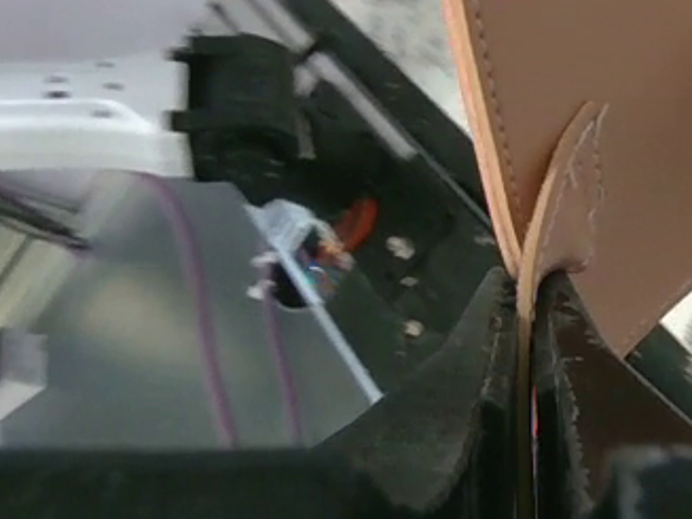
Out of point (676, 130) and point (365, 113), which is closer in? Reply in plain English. point (676, 130)
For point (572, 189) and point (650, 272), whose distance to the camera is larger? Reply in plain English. It would be point (650, 272).
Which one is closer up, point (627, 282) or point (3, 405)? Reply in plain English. Point (627, 282) is nearer.
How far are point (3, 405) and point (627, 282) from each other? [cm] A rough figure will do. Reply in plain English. Roughly 83cm.
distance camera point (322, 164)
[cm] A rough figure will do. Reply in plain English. It's roughly 60cm from the lens.
